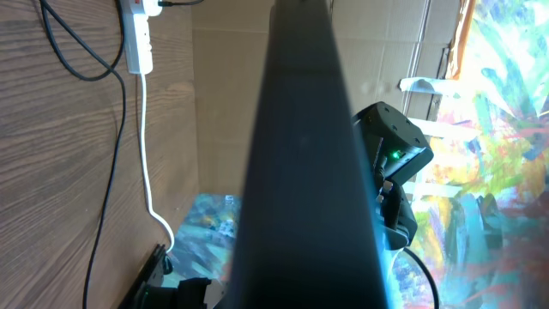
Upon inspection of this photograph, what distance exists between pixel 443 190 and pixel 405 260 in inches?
13.98

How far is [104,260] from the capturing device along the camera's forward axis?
0.462 meters

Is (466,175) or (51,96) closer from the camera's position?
(51,96)

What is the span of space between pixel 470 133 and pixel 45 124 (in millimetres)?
1235

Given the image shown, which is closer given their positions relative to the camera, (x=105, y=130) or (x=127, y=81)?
(x=105, y=130)

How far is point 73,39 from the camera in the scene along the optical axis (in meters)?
0.368

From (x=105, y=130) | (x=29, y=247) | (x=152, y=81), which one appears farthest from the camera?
(x=152, y=81)

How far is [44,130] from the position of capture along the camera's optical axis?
327 millimetres

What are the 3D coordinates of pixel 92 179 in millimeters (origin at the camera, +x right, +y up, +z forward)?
(-281, -38, 424)

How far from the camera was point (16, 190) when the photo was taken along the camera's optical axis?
0.970 feet

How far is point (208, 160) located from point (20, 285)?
762mm

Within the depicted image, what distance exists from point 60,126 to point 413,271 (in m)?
1.375

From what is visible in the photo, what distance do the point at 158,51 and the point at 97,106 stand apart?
10.75 inches

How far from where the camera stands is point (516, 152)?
1.062 meters

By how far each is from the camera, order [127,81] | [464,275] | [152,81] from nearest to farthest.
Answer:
[127,81] < [152,81] < [464,275]

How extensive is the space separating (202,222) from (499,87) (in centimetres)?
123.3

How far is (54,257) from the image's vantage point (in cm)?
35.4

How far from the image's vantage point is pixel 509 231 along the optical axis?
117.7 cm

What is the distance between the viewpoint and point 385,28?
0.917 m

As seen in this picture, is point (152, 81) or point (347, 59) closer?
point (152, 81)

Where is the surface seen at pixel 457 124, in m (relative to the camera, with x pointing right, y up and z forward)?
(0.677, 0.115, 1.027)

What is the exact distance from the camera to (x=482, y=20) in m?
0.911

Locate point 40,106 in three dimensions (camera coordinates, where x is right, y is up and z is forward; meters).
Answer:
(-0.274, 0.056, 0.321)
